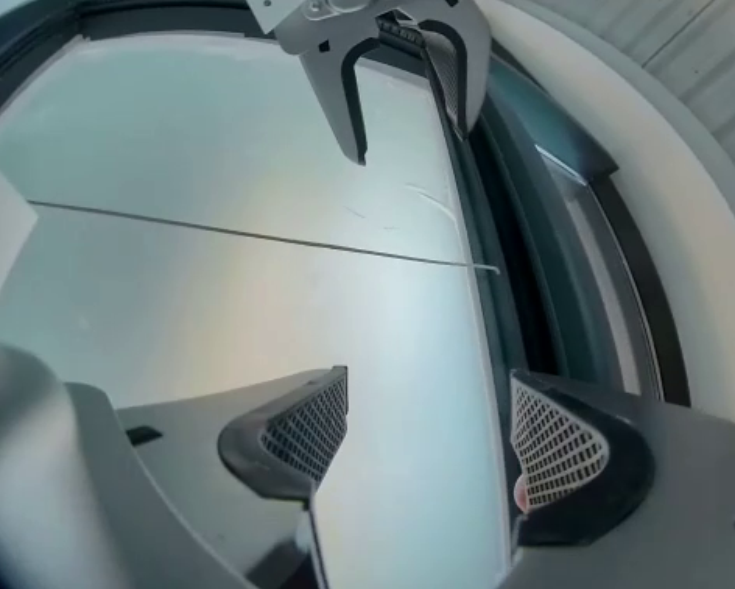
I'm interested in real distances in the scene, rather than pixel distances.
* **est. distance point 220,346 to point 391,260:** 14.2 cm
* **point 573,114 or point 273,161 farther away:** point 573,114
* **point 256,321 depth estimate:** 15.7 cm
